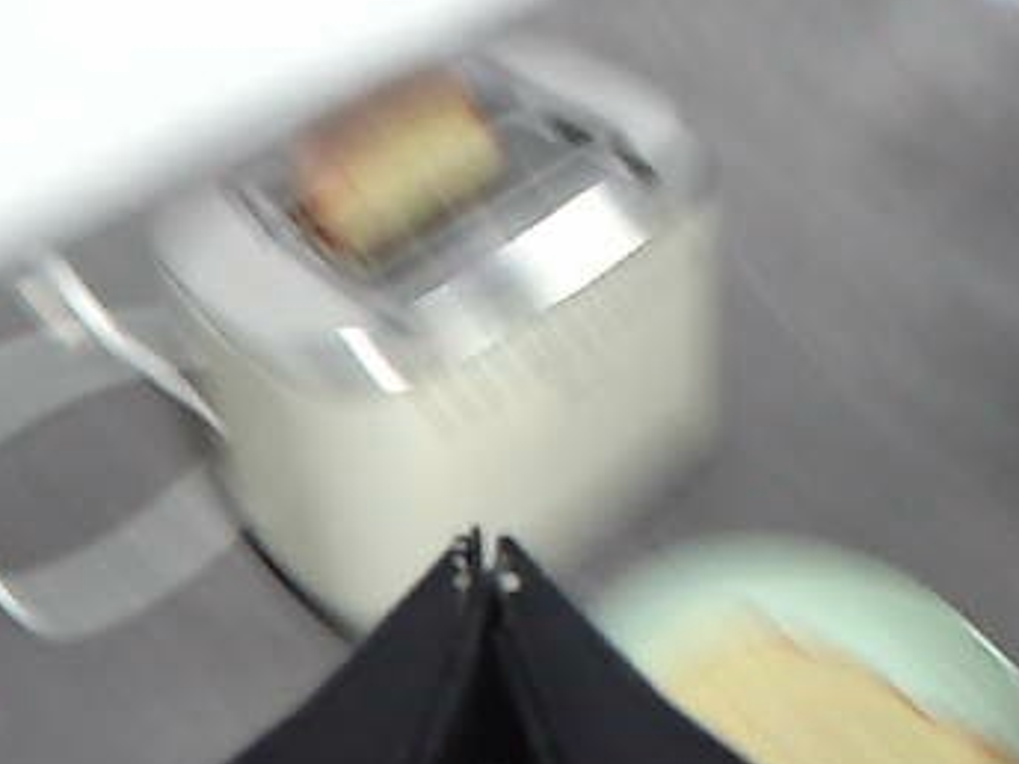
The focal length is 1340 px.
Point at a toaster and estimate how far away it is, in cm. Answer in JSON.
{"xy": [510, 368], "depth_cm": 58.0}
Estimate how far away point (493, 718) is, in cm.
11.6
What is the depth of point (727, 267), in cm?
85.9
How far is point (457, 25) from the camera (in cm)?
115.0
